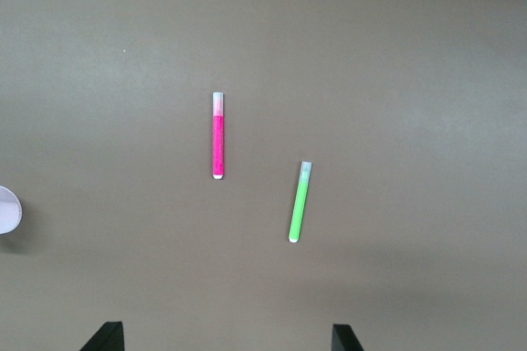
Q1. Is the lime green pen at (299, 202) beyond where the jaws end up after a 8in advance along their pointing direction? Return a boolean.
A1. True

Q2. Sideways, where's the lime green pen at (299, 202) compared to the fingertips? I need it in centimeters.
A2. 8.5cm to the right.

